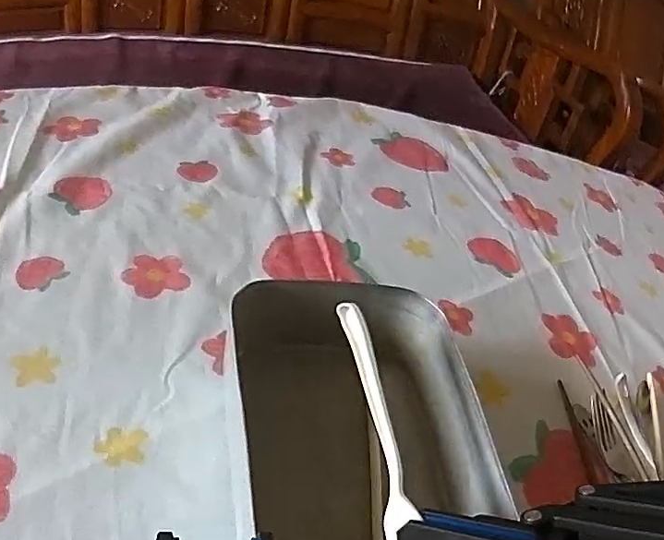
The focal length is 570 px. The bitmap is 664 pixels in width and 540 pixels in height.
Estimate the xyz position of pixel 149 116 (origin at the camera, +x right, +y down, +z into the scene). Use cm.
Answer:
(-17.5, -16.2, 54.3)

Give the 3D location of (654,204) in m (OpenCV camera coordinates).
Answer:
(0.480, -0.124, 0.748)

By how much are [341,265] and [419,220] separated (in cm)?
11.4

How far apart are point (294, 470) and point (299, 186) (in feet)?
0.897

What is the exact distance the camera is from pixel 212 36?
114.3cm

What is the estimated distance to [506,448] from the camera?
1.074 ft

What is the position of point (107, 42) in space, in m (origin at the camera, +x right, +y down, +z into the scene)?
(-0.412, -0.479, 1.014)

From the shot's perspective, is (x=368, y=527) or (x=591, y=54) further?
(x=591, y=54)

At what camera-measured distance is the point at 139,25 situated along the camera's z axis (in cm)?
112.0

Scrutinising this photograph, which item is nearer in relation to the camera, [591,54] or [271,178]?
[271,178]

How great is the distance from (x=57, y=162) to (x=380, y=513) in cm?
38.7

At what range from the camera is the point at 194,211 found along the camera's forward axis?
0.429 m

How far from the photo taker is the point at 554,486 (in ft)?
1.032

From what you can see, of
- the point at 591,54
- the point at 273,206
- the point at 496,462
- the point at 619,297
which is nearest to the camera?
the point at 496,462

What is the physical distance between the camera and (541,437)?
34.2cm

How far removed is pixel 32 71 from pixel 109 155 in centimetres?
57.6

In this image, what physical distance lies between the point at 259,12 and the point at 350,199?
85.4cm

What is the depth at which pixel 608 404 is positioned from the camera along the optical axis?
382 mm

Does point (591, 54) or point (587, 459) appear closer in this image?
point (587, 459)

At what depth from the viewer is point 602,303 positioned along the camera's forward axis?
1.597 feet

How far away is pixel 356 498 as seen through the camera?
274 mm

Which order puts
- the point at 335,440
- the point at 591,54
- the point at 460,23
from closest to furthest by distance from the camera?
1. the point at 335,440
2. the point at 591,54
3. the point at 460,23

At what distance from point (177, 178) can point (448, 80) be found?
890 mm
